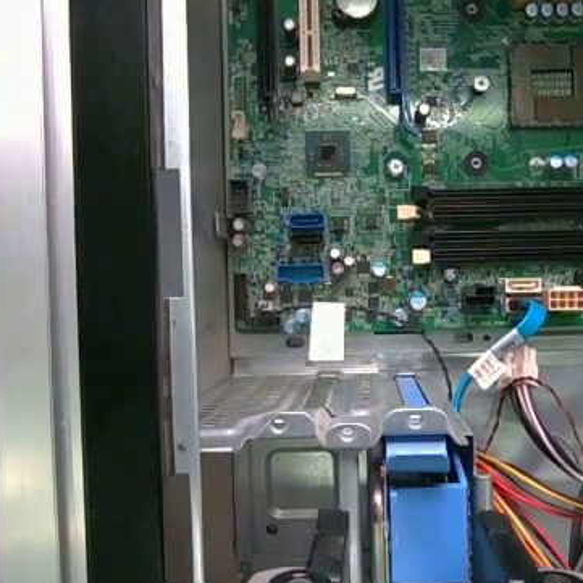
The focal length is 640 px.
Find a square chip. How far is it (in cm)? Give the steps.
Pixel: (551, 73)
Edge pixels: (552, 44), (552, 126)
Apparent span = 126 − 44 = 82 px
Physical span ≈ 4.1 cm
Depth = focal length × physical span ÷ apparent span = 640 × 4.1 ÷ 82 = 32.0 cm
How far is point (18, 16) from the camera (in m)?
0.328
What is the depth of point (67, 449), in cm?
33.1
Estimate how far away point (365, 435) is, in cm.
17.0
